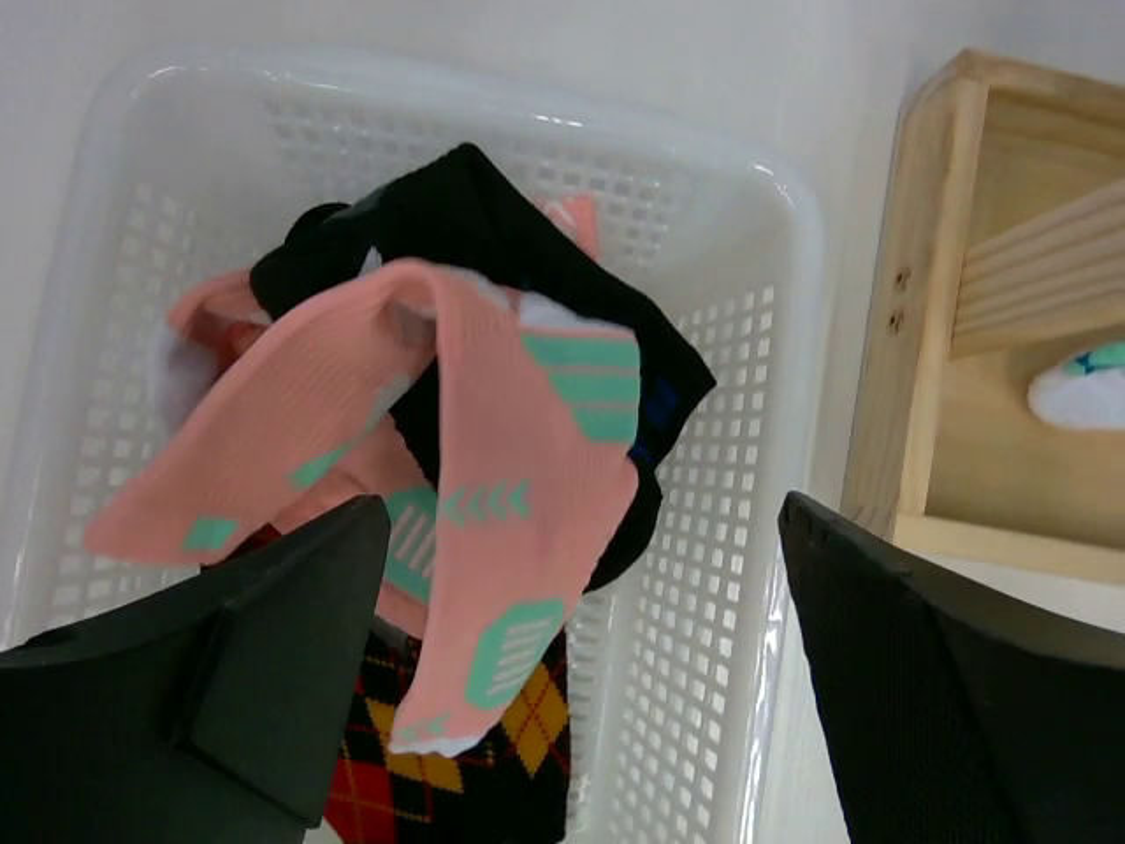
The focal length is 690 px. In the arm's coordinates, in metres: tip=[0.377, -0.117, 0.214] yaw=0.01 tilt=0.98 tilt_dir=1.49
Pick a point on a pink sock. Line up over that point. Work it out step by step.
Pink sock: pixel (537, 487)
Spot straight below the gripper: (544, 505)
Offset right in the picture ≈ -0.003 m
Offset up in the picture ≈ 0.006 m
Picture right, in the arm's axes = (cos(yaw), sin(yaw)) = (cos(0.01), sin(0.01)) = (1.000, 0.010)
Picture up, in the arm's axes = (-sin(yaw), cos(yaw)) = (-0.010, 1.000)
Move = offset right × picture right + offset up × picture up = -0.003 × (1.000, 0.010) + 0.006 × (-0.010, 1.000) = (-0.003, 0.006) m
New position = tip + move = (0.377, -0.117) + (-0.003, 0.006) = (0.374, -0.111) m
Length of the move = √((-0.003)² + 0.006²) = 0.007 m
Lined up before moving (within 0.02 m)? 0.007 < 0.02, so yes
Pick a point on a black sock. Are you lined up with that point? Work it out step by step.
Black sock: pixel (450, 211)
Spot straight below the gripper: (544, 505)
Offset right in the picture ≈ -0.035 m
Offset up in the picture ≈ 0.106 m
Picture right, in the arm's axes = (cos(yaw), sin(yaw)) = (cos(0.01), sin(0.01)) = (1.000, 0.010)
Picture up, in the arm's axes = (-sin(yaw), cos(yaw)) = (-0.010, 1.000)
Move = offset right × picture right + offset up × picture up = -0.035 × (1.000, 0.010) + 0.106 × (-0.010, 1.000) = (-0.036, 0.106) m
New position = tip + move = (0.377, -0.117) + (-0.036, 0.106) = (0.341, -0.011) m
Length of the move = √((-0.036)² + 0.106²) = 0.112 m
Lined up (within 0.02 m)? 0.112 ≥ 0.02, so no
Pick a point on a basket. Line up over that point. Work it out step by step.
Basket: pixel (208, 145)
Spot straight below the gripper: (544, 505)
Offset right in the picture ≈ -0.128 m
Offset up in the picture ≈ 0.135 m
Picture right, in the arm's axes = (cos(yaw), sin(yaw)) = (cos(0.01), sin(0.01)) = (1.000, 0.010)
Picture up, in the arm's axes = (-sin(yaw), cos(yaw)) = (-0.010, 1.000)
Move = offset right × picture right + offset up × picture up = -0.128 × (1.000, 0.010) + 0.135 × (-0.010, 1.000) = (-0.129, 0.134) m
New position = tip + move = (0.377, -0.117) + (-0.129, 0.134) = (0.248, 0.017) m
Length of the move = √((-0.129)² + 0.134²) = 0.186 m
Lined up before moving (within 0.02 m)? 0.186 ≥ 0.02, so no
